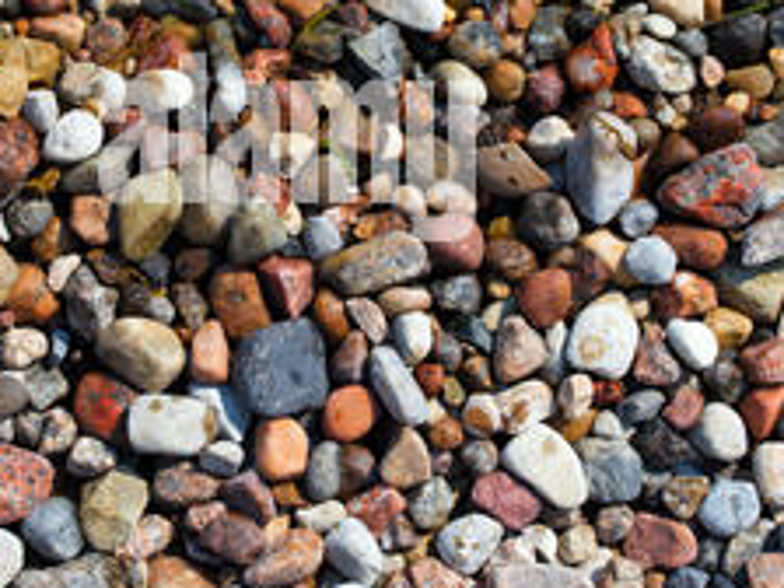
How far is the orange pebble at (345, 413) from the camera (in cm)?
231.8
